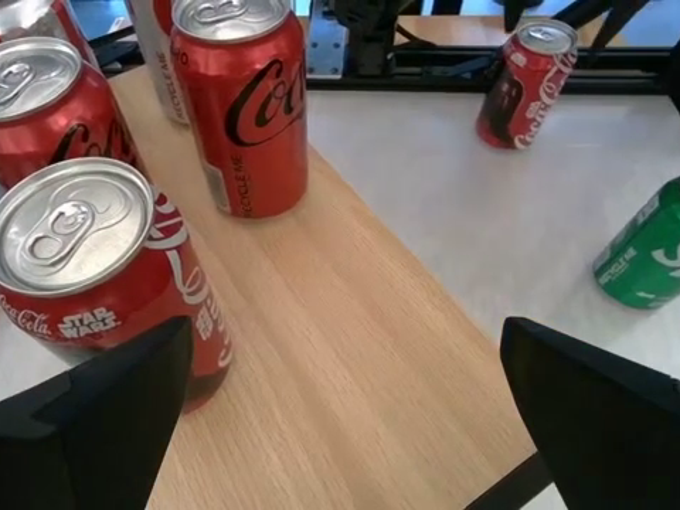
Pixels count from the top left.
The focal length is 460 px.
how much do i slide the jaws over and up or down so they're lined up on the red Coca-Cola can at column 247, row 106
left by 1.2 in, then up by 1.9 in

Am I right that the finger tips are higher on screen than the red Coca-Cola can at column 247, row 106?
no

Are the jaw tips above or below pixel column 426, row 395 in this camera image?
above

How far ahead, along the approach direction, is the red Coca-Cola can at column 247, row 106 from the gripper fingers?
5.0 in

